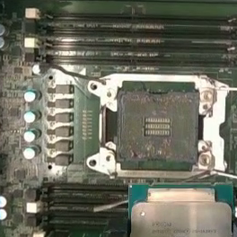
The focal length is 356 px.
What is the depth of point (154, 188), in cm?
15.0
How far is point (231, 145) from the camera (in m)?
0.27
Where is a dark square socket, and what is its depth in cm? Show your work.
Pixel: (156, 127)
Edge pixels: (117, 126), (197, 127)
Apparent size = √((197 − 117)² + (127 − 126)²) = 80 px
Actual size ≈ 5.8 cm
Depth = focal length × actual size / apparent size = 356 × 5.8 / 80 = 25.8 cm
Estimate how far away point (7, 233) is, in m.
0.27
